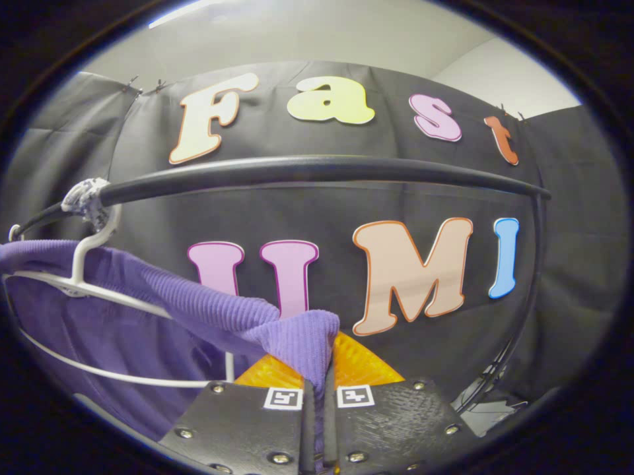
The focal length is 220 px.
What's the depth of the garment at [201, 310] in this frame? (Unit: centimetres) 12.3
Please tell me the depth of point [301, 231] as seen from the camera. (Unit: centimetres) 45.2
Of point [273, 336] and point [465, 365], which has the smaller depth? point [273, 336]
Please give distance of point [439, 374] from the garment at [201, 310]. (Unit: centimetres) 75.4
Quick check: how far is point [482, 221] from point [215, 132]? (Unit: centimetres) 80.2
